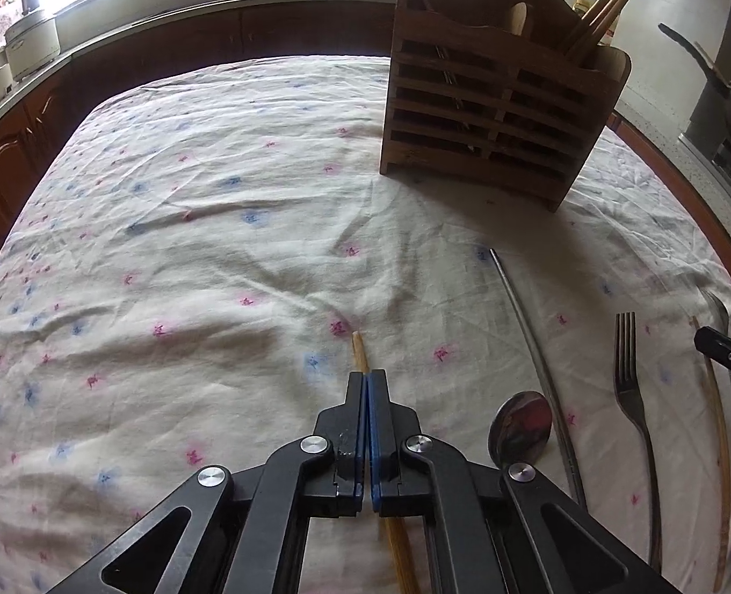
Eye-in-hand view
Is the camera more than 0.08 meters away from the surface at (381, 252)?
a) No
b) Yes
b

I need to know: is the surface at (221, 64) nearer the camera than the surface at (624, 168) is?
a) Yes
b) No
b

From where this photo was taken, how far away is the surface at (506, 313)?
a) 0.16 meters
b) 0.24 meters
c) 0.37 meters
a

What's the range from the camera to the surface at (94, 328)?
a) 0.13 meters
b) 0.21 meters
a

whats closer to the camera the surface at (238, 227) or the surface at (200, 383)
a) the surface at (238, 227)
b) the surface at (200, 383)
b

